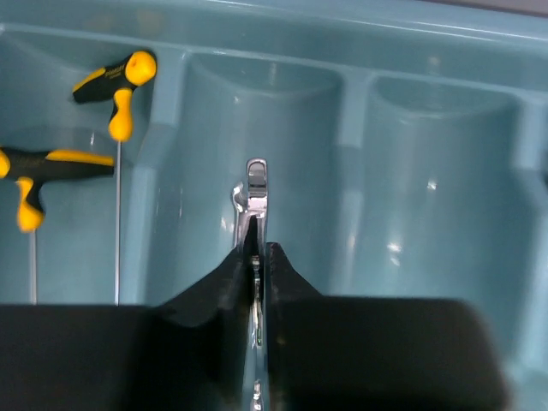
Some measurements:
the teal tray located at x=350, y=129 side relative to gripper (left/right): Right
depth at the teal tray located at x=350, y=129: 21.0 centimeters
finger-to-silver wrench located at x=256, y=185 gap: 4.5 centimeters
